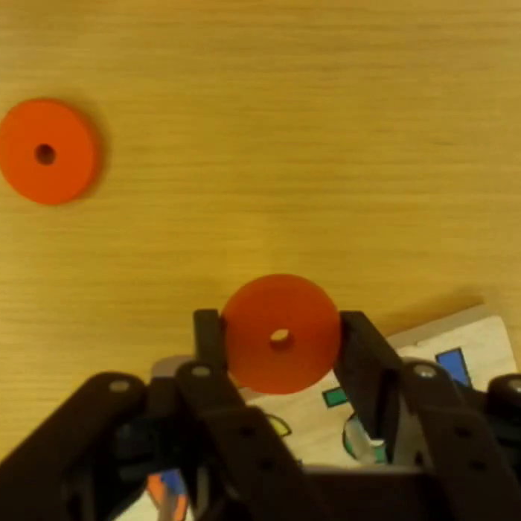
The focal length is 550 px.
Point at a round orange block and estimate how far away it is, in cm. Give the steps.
Location: (282, 302)
Edge pixels: (275, 274), (290, 393)
Size in the image = √((290 - 275)² + (393 - 274)²) = 120 px
Real size ≈ 3.6 cm
Depth = focal length × real size / size in the image = 550 × 3.6 / 120 = 16.5 cm
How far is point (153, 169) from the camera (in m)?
0.200
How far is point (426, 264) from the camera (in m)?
0.207
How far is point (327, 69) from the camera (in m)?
0.186
